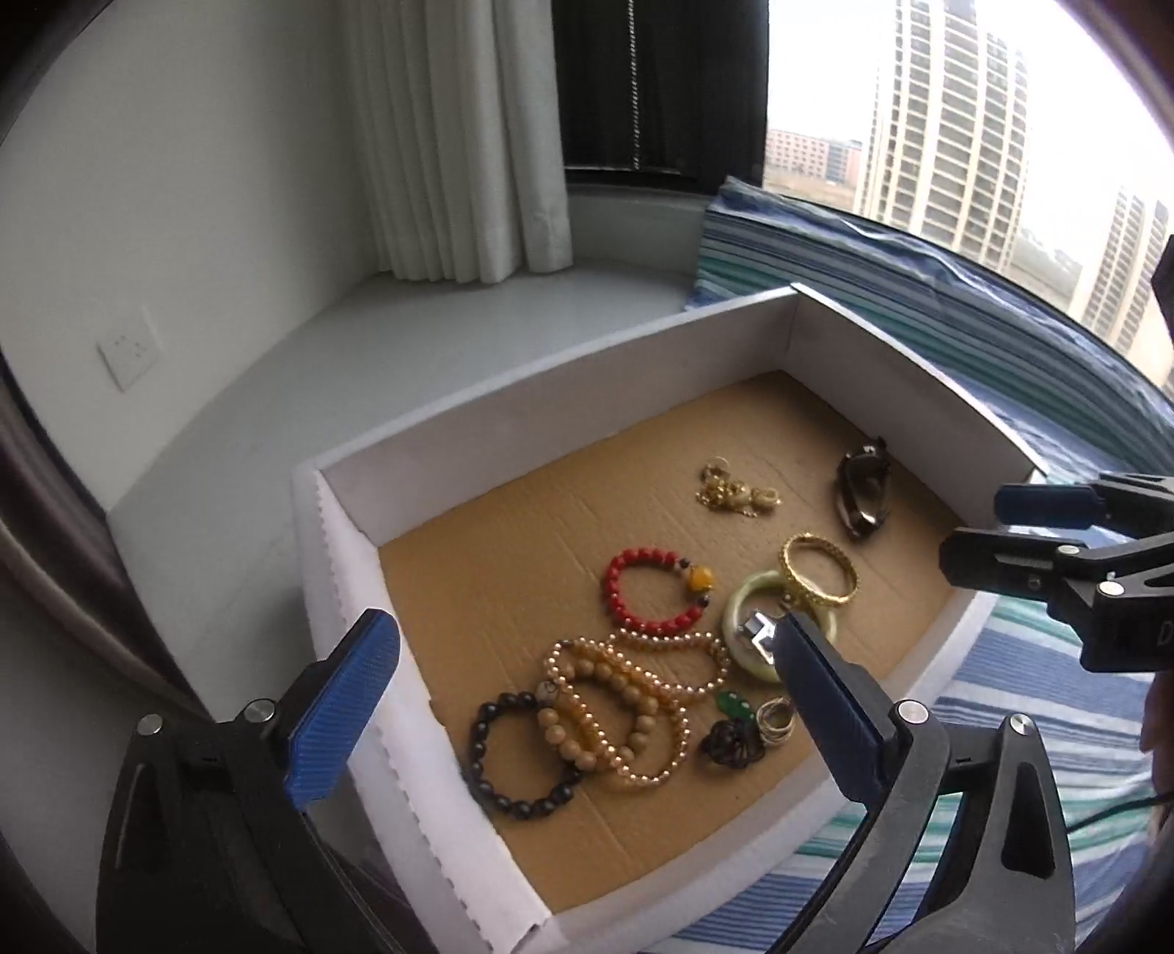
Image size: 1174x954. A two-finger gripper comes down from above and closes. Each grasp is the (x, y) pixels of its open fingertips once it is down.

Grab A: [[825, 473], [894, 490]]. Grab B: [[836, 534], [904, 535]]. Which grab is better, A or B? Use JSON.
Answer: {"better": "A", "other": "slips"}

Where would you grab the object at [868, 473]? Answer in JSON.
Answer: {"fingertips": [[823, 484], [898, 484]]}

